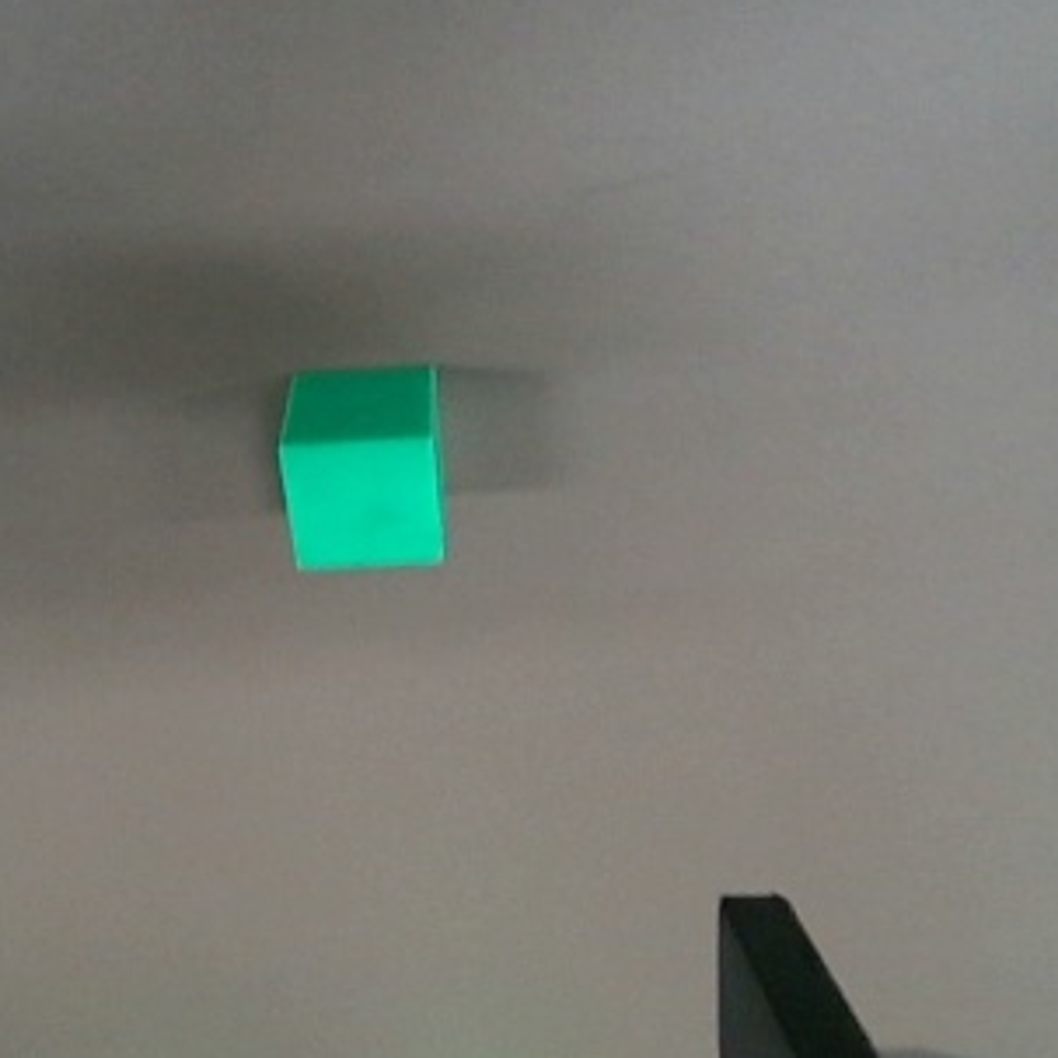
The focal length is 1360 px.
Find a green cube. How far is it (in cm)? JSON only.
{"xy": [364, 469], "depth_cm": 31.1}
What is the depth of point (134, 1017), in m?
0.47
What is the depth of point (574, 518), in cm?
35.4
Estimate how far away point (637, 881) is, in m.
0.43
